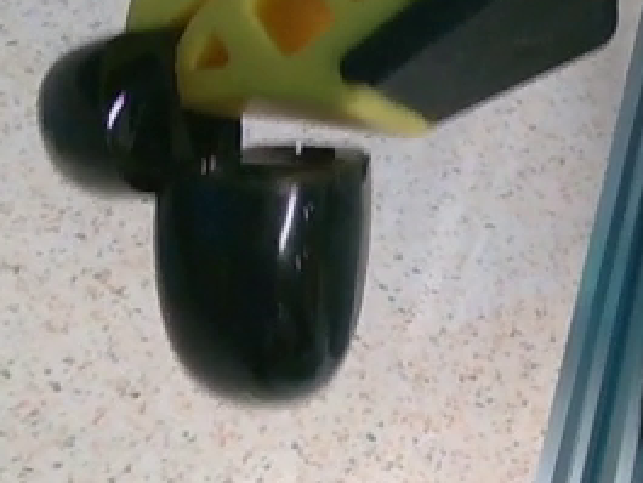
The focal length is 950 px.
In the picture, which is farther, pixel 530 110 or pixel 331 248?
pixel 530 110

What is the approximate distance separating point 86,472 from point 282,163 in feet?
0.74

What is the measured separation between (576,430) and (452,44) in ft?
1.15

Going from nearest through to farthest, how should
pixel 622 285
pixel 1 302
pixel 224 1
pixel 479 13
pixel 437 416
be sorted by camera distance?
pixel 479 13, pixel 224 1, pixel 1 302, pixel 437 416, pixel 622 285

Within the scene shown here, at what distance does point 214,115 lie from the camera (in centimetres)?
13.0

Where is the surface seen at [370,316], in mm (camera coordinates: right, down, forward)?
(21, 31, 395)

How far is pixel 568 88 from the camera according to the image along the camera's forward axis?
522 mm

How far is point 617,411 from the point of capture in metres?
0.44

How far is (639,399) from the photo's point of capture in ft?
1.49

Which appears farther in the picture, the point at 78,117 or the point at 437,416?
the point at 437,416

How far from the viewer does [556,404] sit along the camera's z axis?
42.7cm

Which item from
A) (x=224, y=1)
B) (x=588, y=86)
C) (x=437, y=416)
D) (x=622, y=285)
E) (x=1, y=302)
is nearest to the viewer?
(x=224, y=1)

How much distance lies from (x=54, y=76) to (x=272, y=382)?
4.6 cm

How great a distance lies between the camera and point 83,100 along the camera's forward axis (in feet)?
0.37

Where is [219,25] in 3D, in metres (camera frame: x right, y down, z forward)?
(-0.013, -0.028, 0.124)

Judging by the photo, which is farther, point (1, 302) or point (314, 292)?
point (1, 302)

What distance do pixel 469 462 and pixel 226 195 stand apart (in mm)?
307

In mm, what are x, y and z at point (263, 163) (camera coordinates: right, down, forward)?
(-7, -10, 121)

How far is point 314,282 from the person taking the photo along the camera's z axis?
0.11 m

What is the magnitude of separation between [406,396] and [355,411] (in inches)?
1.03

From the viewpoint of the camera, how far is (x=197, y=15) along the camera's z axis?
12.6 cm

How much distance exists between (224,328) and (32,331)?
9.25 inches

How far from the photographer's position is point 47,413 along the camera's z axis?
12.51 inches
